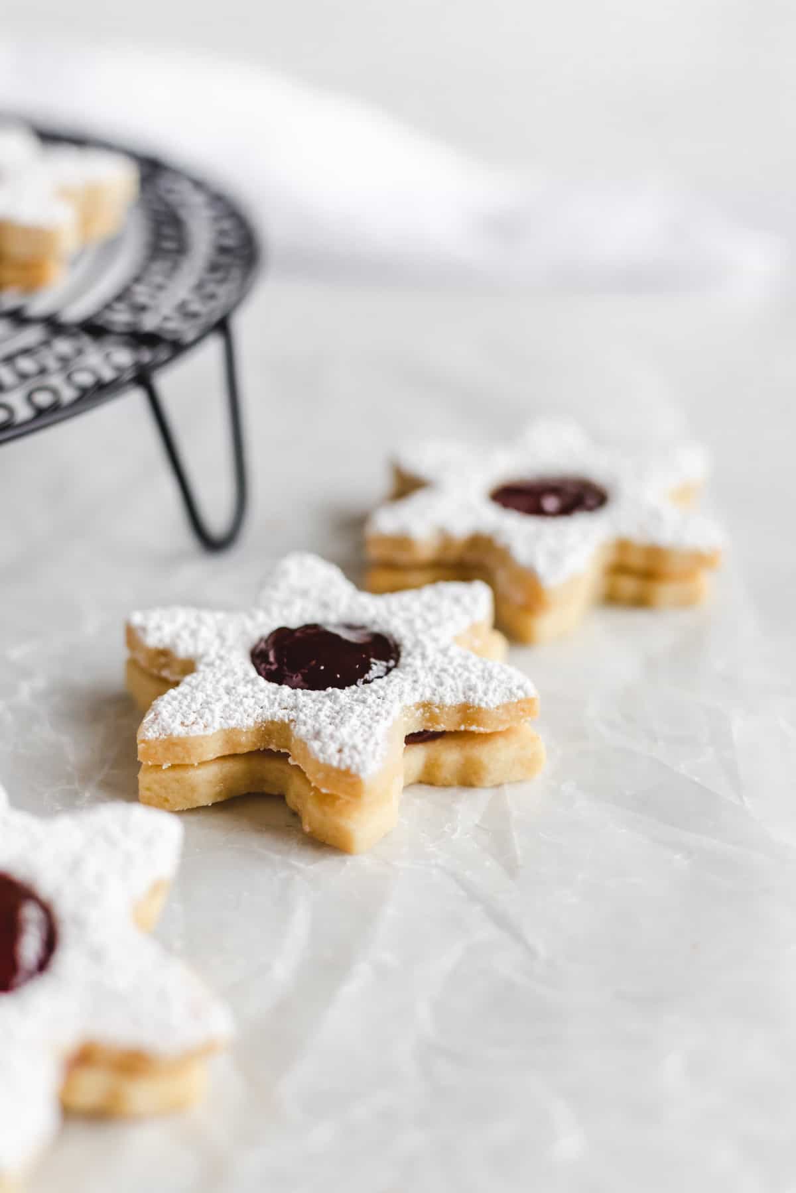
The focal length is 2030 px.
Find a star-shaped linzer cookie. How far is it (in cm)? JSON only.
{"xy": [328, 700], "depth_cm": 32.0}
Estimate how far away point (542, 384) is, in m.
0.493
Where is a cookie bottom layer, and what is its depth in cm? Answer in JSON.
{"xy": [339, 809], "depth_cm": 31.0}
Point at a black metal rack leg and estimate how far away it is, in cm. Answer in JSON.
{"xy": [235, 444], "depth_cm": 40.1}
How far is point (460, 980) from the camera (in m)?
0.294
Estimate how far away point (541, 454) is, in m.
0.409
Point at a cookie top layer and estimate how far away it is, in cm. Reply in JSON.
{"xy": [326, 711], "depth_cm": 31.7}
